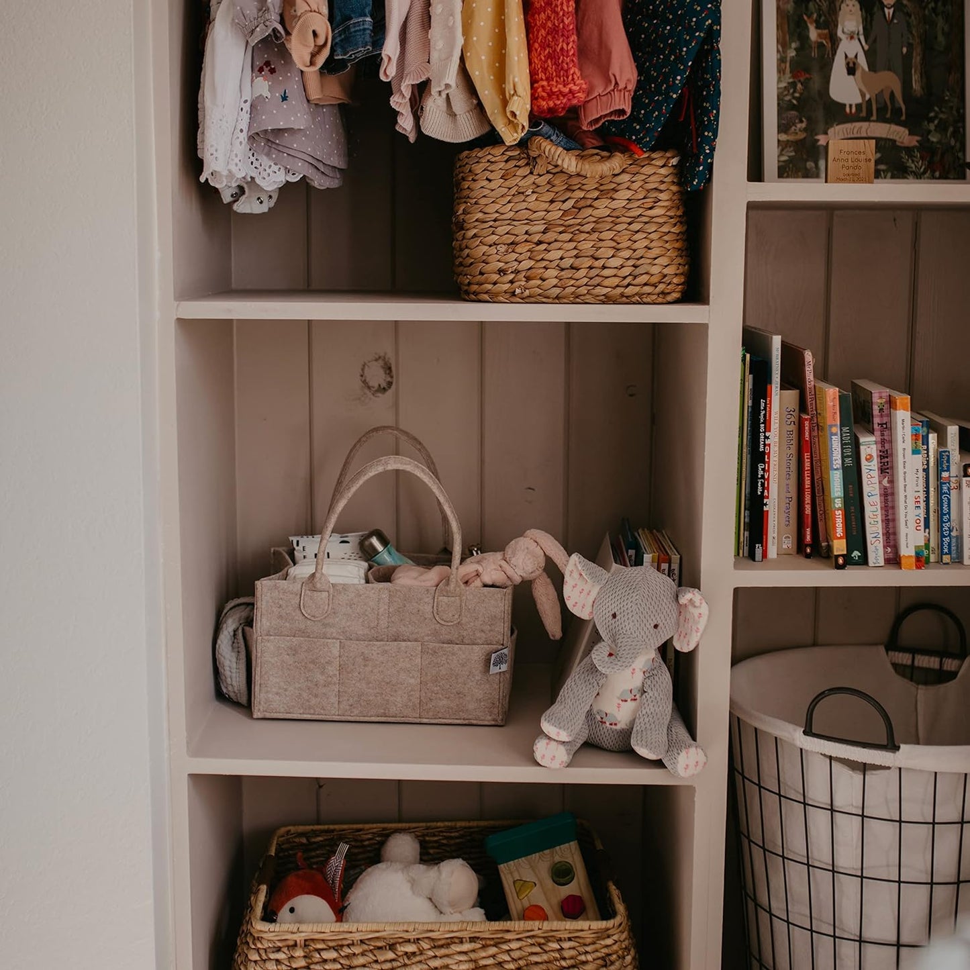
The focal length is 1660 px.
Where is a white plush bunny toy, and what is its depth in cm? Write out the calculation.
Location: (413, 889)
Edges: (353, 887), (477, 889)
Size in the image = √((477 − 353)² + (889 − 887)²) = 124 px
Physical size ≈ 17.2 cm
Depth = focal length × physical size ÷ size in the image = 1660 × 17.2 ÷ 124 = 230.3 cm
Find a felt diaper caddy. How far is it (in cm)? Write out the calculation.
Location: (382, 638)
Edges: (254, 636), (512, 638)
Size in the image = √((512 − 254)² + (638 − 636)²) = 258 px
Physical size ≈ 34.2 cm
Depth = focal length × physical size ÷ size in the image = 1660 × 34.2 ÷ 258 = 220.0 cm
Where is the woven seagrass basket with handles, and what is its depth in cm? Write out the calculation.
Location: (568, 226)
Edges: (454, 218), (685, 233)
Size in the image = √((685 − 454)² + (233 − 218)²) = 231 px
Physical size ≈ 28.5 cm
Depth = focal length × physical size ÷ size in the image = 1660 × 28.5 ÷ 231 = 204.8 cm
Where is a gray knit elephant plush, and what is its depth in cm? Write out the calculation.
Location: (625, 669)
Edges: (616, 749), (638, 566)
Size in the image = √((638 − 616)² + (749 − 566)²) = 184 px
Physical size ≈ 23.2 cm
Depth = focal length × physical size ÷ size in the image = 1660 × 23.2 ÷ 184 = 209.3 cm
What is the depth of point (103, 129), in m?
1.94
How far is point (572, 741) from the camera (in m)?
2.12
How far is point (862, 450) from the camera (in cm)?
211.4
